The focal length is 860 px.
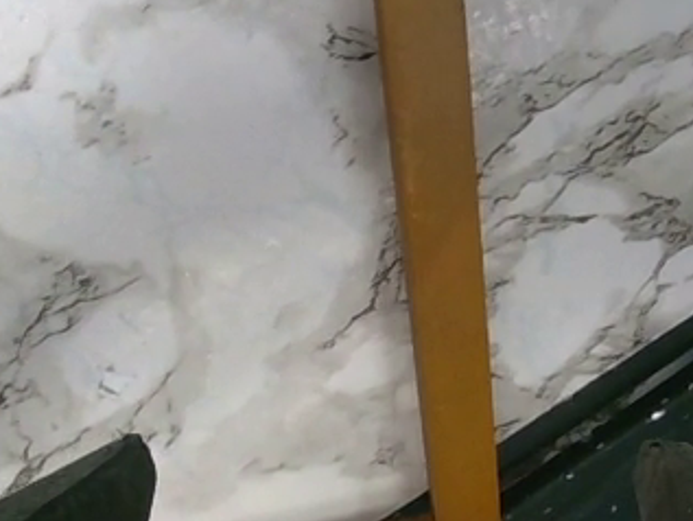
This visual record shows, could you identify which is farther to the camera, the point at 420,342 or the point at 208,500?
the point at 208,500

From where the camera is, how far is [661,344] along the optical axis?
26.0cm

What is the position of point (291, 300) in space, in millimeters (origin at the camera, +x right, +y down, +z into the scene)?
(-14, 11, 234)

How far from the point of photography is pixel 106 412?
237mm

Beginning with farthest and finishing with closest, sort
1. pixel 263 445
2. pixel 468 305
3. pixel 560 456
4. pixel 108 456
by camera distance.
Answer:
1. pixel 560 456
2. pixel 263 445
3. pixel 468 305
4. pixel 108 456

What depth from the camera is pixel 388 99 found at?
0.675 ft

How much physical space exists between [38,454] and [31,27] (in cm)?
11.1

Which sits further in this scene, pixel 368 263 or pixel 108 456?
pixel 368 263

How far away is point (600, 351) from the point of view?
254 mm

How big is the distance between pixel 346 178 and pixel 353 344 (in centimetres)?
4.7

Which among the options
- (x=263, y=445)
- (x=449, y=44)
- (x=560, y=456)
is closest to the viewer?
(x=449, y=44)

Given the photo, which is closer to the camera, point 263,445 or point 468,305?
point 468,305

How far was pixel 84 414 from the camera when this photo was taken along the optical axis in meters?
0.24

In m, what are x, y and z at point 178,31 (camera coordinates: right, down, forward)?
(-0.038, -0.052, 0.208)

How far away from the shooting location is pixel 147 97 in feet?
0.70

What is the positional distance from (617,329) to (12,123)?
17.2 centimetres

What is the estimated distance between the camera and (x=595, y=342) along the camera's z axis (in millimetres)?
253

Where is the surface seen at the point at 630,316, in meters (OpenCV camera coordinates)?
(0.086, 0.017, 0.252)

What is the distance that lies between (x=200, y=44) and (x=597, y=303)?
13.1 cm

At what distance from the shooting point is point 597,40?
22.3 centimetres

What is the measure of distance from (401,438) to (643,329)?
0.267ft

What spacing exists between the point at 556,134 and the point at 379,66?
51 mm

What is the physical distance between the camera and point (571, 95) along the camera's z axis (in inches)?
8.92
